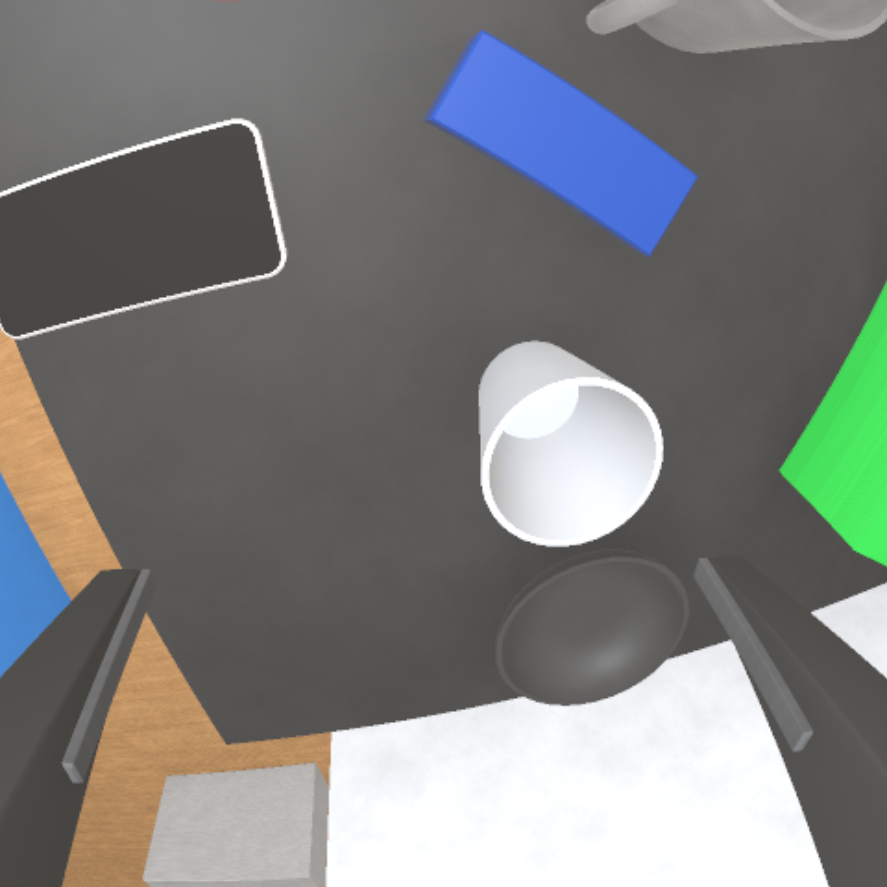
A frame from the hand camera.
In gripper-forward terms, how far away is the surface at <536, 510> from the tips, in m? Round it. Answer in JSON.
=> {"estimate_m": 0.15}
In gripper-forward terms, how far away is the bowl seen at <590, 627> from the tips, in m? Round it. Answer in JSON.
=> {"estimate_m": 0.21}
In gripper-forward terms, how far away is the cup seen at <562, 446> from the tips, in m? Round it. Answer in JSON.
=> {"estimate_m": 0.19}
